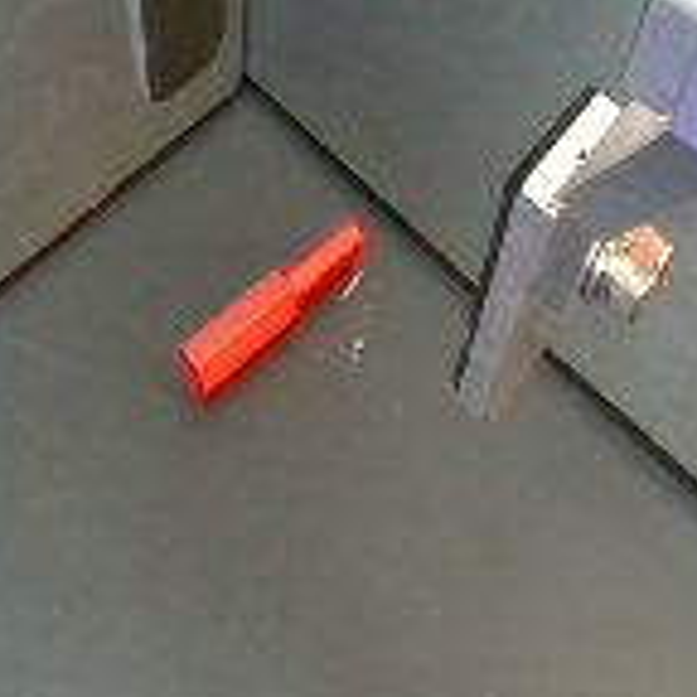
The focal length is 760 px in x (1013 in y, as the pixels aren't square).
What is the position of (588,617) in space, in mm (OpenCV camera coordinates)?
(94, 80, 311)

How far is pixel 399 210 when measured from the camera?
0.394m

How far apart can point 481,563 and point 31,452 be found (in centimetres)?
19.5

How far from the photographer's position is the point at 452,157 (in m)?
0.383

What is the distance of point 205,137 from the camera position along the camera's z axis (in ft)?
1.381

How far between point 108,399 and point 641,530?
0.770ft

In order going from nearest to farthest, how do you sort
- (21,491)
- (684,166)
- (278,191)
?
(684,166), (21,491), (278,191)

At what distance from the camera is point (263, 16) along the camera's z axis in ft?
1.411

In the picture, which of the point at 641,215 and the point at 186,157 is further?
the point at 186,157

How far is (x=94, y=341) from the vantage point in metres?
0.350

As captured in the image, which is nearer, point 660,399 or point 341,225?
point 660,399

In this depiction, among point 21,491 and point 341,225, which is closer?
point 21,491

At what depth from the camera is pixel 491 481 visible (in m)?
0.335

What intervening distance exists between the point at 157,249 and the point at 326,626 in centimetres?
17.0

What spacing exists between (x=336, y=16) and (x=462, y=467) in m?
0.196

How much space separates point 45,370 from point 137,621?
105 mm

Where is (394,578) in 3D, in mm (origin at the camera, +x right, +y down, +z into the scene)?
(18, 70, 310)

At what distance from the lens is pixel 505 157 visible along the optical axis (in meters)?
0.372

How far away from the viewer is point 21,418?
32.8 cm

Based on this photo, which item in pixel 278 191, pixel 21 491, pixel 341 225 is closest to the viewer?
pixel 21 491

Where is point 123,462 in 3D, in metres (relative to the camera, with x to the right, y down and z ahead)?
(-0.098, 0.037, 0.322)

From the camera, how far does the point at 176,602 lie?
296 mm

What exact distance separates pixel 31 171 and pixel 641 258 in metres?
0.318
